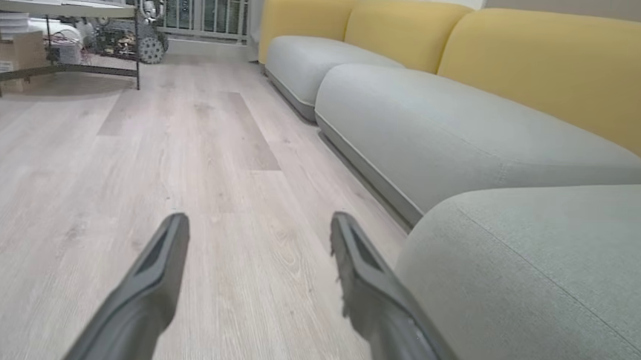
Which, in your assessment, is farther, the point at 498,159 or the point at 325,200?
the point at 325,200

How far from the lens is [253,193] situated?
117.7cm

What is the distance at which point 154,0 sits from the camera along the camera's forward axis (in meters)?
2.619

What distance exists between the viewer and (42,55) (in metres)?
1.776

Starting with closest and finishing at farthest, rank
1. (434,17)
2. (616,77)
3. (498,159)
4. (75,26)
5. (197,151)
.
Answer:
(498,159)
(616,77)
(197,151)
(434,17)
(75,26)

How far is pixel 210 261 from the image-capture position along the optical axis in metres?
0.843

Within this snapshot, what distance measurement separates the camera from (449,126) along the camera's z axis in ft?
3.287

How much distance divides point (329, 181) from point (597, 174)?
74.5cm

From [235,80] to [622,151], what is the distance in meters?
2.176

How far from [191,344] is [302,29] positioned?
2483 millimetres

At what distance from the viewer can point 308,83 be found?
1.838 metres

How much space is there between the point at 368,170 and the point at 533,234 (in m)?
0.793

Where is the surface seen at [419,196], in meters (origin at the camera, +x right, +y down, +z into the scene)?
(0.263, 0.044, 1.032)

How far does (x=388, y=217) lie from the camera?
3.885 ft

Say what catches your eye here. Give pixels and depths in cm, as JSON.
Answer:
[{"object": "seat", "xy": [576, 311], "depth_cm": 42.0}]

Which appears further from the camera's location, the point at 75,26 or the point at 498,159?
the point at 75,26

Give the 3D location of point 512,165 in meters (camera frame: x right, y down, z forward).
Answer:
(0.414, -0.031, 0.850)

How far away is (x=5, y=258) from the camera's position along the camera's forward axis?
0.709 metres
